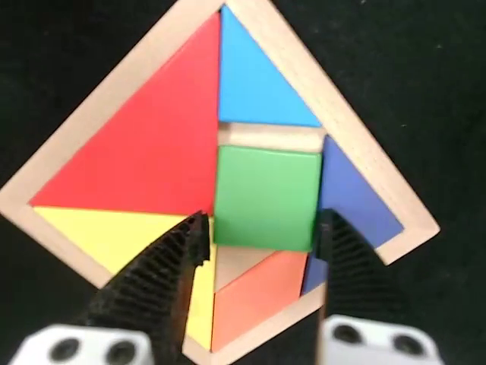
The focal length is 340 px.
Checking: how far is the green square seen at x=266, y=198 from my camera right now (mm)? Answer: 129
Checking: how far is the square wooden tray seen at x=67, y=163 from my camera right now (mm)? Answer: 126
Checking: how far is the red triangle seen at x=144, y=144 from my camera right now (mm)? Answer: 123
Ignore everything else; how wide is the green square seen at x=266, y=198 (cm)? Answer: 3.8
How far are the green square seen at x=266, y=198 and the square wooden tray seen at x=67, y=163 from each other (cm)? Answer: 7.3
